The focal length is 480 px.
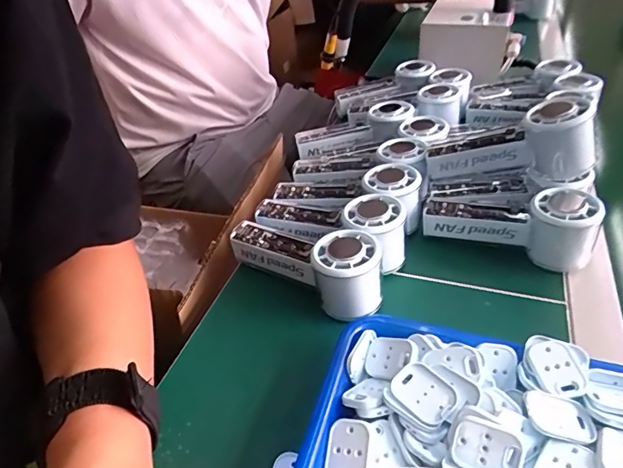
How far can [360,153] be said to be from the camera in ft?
1.796

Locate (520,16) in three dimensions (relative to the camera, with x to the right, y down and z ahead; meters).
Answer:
(0.451, -0.469, 1.030)

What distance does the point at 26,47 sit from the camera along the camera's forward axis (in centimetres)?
21.2

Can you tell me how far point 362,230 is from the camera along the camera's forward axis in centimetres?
41.2

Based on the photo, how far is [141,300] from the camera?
12.58 inches

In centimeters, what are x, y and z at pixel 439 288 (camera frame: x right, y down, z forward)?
(12.0, 5.1, 44.6)

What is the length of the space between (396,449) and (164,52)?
0.751 m

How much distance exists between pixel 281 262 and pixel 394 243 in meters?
0.102

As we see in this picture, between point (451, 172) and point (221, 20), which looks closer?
point (451, 172)

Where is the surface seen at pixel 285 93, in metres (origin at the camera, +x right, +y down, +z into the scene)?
(-0.064, -0.342, 1.159)

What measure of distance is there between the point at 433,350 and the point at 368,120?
34.6 cm

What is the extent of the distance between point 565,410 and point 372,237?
0.184 meters

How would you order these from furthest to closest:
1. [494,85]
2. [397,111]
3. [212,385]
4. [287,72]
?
[287,72] → [494,85] → [397,111] → [212,385]

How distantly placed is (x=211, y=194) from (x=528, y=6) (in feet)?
2.379

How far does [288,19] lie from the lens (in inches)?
103.29

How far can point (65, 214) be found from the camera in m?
0.271

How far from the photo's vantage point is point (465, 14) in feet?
2.273

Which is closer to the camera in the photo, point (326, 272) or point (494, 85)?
point (326, 272)

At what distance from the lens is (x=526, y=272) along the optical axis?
1.438 ft

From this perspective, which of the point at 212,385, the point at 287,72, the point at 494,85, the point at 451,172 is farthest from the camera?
the point at 287,72

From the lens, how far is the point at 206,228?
0.832 m

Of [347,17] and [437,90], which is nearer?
[437,90]

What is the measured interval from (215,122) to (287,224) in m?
0.502
